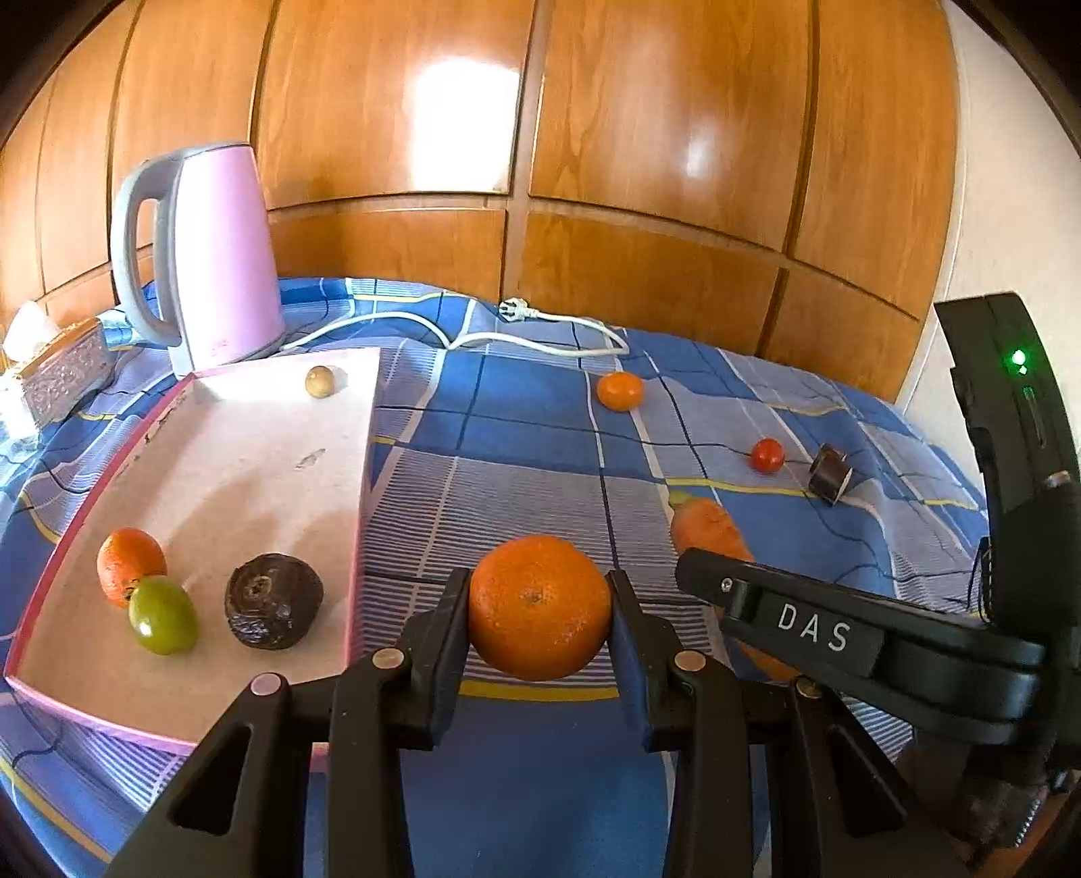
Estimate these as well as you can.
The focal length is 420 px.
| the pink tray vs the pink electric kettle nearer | The pink tray. |
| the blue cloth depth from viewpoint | 28cm. |
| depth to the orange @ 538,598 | 10cm. |
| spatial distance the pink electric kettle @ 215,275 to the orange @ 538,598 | 41cm. |
